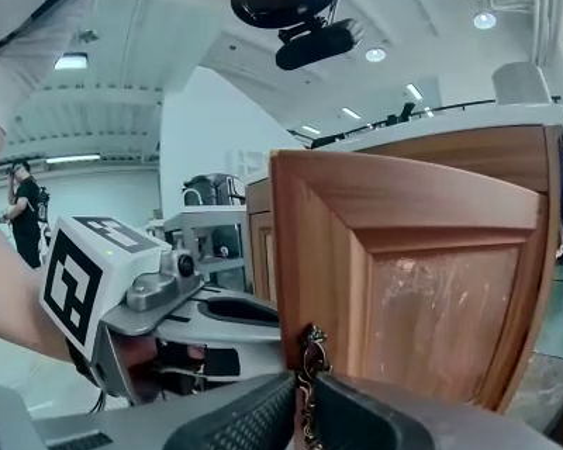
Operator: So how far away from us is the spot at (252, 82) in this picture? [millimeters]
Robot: Approximately 7770 millimeters.
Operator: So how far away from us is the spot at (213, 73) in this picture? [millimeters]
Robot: Approximately 4062 millimeters.
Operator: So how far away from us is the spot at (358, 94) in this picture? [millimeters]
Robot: Approximately 7193 millimeters.
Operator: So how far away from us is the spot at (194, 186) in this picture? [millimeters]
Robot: Approximately 2760 millimeters.
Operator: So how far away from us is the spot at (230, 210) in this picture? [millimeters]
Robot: Approximately 1336 millimeters.
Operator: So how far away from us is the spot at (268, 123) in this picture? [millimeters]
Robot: Approximately 4896 millimeters.
